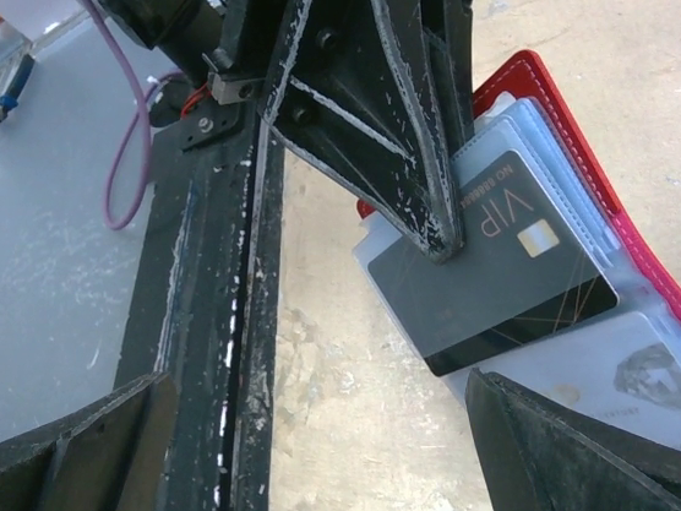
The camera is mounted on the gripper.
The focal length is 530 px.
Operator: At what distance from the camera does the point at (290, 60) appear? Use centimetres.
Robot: The camera is 17.3 cm from the point at (290, 60).
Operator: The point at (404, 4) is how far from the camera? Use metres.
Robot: 0.152 m or so.
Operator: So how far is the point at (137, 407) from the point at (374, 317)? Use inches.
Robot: About 8.4 in.
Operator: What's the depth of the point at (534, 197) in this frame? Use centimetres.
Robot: 15.5 cm or so.
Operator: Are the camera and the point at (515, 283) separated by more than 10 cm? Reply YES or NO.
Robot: YES.
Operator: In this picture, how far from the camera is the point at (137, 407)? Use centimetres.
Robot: Depth: 11.4 cm.
